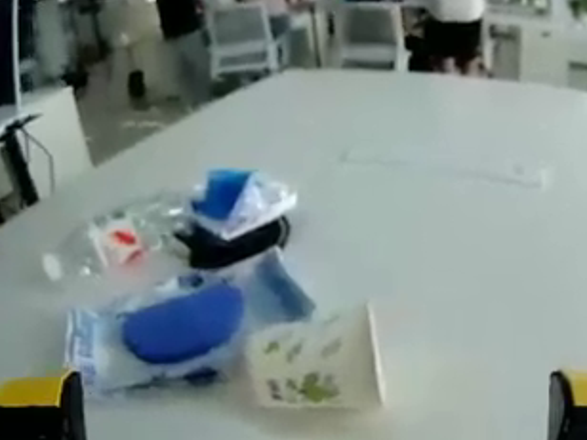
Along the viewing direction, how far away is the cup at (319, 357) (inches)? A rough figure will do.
Roughly 9 inches.
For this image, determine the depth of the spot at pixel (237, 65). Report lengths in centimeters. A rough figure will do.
The depth is 273 centimeters.
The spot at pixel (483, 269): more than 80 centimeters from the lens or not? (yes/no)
No
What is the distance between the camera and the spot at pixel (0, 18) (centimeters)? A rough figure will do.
It's 54 centimeters away.
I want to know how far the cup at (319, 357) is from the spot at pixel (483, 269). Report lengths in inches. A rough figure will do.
Estimated: 8 inches.
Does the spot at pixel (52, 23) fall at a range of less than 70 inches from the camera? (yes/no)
No
